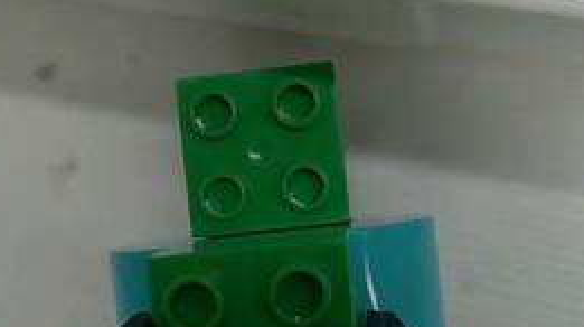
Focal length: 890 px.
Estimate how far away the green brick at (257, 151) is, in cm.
16.8
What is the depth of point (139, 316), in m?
0.143
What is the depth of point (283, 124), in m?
0.169
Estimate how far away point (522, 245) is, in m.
0.215
